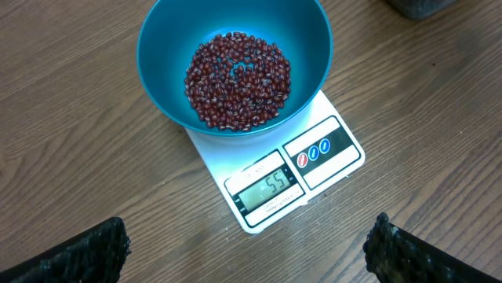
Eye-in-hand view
Prompt: Robot, how far forward along the gripper's pointing direction is the blue bowl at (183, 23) from your fingertips in m?
Response: around 0.215 m

Prompt: How far to the side of the end effector does the blue TARE button at (325, 145) lie in m?
Response: right by 0.079 m

Prompt: Report the horizontal and vertical correction that brings the gripper in line with the blue bowl. Use m.
Response: left by 0.069 m, up by 0.067 m

